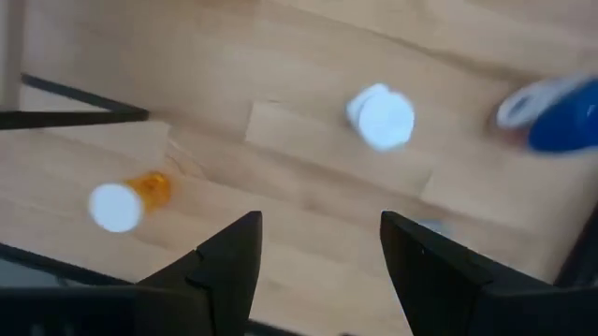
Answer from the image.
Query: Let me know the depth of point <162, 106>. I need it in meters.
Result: 0.309 m or so.
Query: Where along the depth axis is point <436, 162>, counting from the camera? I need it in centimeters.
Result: Point <436, 162> sits about 30.3 cm away.
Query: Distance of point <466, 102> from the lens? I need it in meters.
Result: It's roughly 0.290 m from the lens.
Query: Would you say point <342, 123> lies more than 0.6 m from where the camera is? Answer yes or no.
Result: No.
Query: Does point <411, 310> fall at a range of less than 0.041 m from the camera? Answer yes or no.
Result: No.
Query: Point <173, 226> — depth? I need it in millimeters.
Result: I'd estimate 335 mm.
